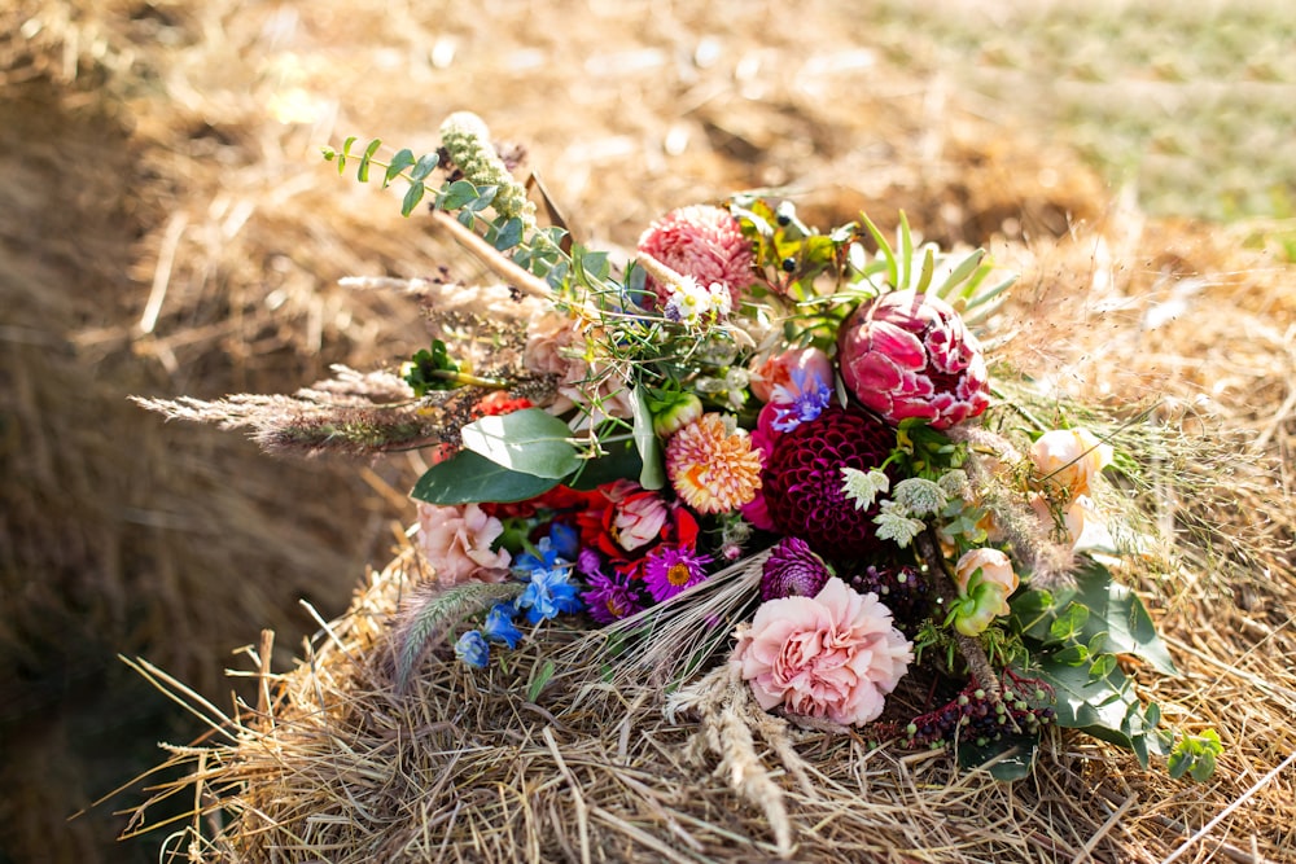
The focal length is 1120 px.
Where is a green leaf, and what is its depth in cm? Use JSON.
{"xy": [476, 482], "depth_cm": 52.8}
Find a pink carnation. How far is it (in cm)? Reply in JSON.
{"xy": [823, 654], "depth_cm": 48.6}
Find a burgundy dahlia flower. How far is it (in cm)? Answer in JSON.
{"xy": [823, 481], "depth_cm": 50.6}
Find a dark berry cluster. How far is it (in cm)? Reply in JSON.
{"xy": [984, 714], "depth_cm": 48.4}
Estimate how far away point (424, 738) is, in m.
0.532
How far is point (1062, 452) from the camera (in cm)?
49.7
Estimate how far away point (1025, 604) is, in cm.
52.7
